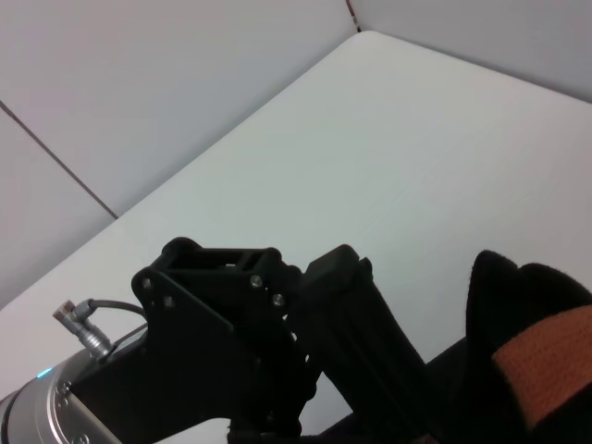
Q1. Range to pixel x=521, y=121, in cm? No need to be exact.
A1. Looks like 51 centimetres.

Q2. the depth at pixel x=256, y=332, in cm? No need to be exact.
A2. About 21 centimetres from the camera.

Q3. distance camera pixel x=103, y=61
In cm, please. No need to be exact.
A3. I'd say 62 centimetres.

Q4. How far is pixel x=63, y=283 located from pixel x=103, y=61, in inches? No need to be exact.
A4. roughly 10 inches

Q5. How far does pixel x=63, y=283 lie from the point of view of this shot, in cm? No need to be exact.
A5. Close to 65 centimetres.

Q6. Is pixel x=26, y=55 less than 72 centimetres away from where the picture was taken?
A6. Yep.

